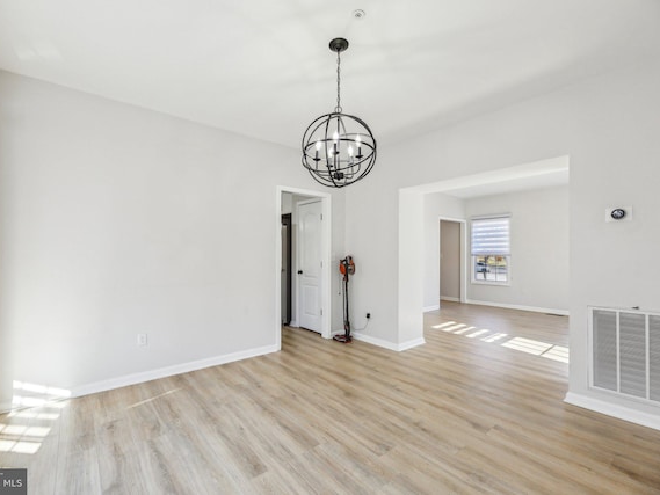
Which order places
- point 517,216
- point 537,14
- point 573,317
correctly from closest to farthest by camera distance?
point 537,14, point 573,317, point 517,216

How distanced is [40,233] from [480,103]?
4.24 meters

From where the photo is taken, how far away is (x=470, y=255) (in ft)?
26.5

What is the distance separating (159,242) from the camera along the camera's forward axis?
317 cm

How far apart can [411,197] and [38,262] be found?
414 cm

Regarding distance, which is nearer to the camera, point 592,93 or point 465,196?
point 592,93

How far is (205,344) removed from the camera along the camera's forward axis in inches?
138

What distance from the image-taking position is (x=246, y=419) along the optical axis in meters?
2.41

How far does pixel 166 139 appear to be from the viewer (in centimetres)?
322

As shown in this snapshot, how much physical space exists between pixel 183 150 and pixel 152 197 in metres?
0.64

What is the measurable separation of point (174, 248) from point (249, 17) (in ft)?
7.56

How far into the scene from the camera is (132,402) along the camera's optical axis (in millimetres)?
2625

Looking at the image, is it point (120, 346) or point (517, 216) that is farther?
point (517, 216)

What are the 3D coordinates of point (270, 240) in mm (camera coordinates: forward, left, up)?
(4049, 792, 92)

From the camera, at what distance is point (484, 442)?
2.19 m

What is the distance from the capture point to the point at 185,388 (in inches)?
115

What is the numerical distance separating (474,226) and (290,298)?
5274 millimetres

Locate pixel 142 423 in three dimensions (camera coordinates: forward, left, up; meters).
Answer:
(2.31, 1.45, -1.36)

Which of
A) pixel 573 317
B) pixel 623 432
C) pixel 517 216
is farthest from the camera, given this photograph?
pixel 517 216

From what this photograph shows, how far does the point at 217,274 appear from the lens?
3586mm

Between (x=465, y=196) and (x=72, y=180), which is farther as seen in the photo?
(x=465, y=196)

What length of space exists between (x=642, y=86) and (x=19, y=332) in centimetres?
538

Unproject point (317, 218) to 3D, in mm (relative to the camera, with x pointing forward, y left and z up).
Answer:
(4851, 212, 457)
